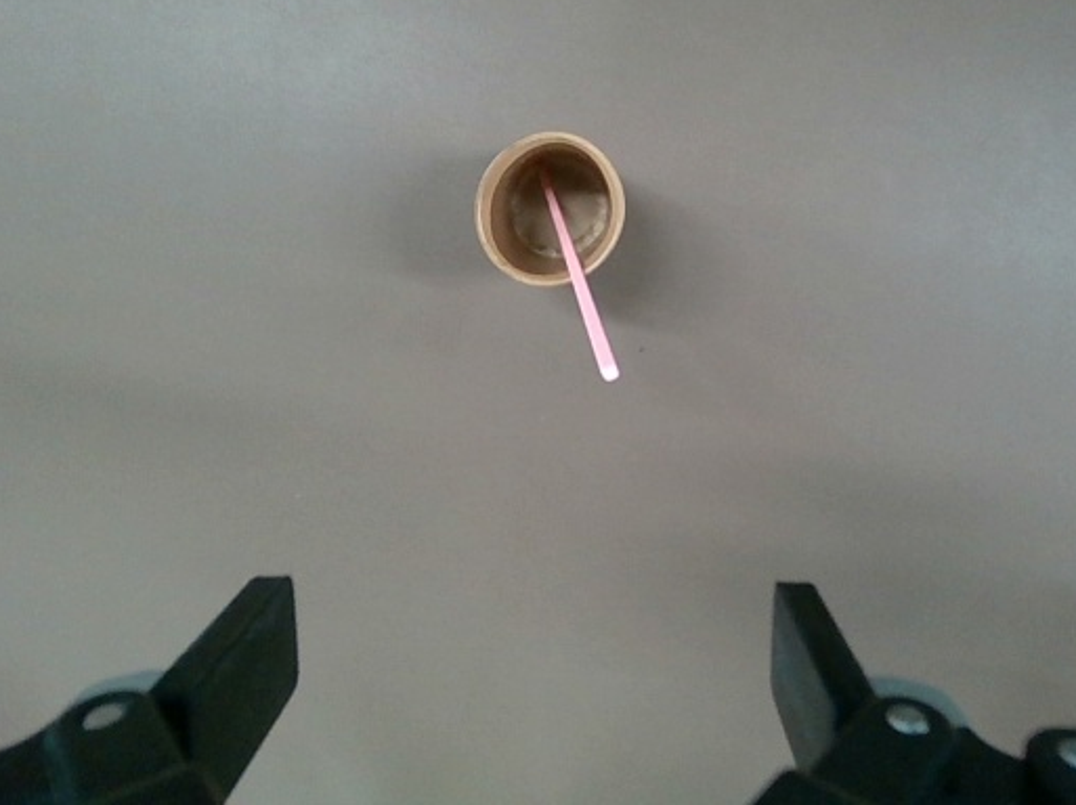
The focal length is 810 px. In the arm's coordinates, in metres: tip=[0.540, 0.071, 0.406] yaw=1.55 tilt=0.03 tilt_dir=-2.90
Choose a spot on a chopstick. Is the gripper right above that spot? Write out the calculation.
Chopstick: at (582, 281)
Going straight down, the gripper lands at: (580, 340)
Offset right in the image ≈ 0.004 m
Offset up in the image ≈ 0.049 m
Image right, in the arm's axes = (cos(yaw), sin(yaw)) = (cos(1.55), sin(1.55)) = (0.021, 1.000)
Image up, in the arm's axes = (-sin(yaw), cos(yaw)) = (-1.000, 0.021)
Move = offset right · image right + offset up · image up = 0.004 · (0.021, 1.000) + 0.049 · (-1.000, 0.021) = (-0.049, 0.005) m
New position = tip + move = (0.540, 0.071) + (-0.049, 0.005) = (0.491, 0.076) m
Distance to move = √((-0.049)² + 0.005²) = 0.049 m
Lined up (within 0.02 m)? 0.049 ≥ 0.02, so no
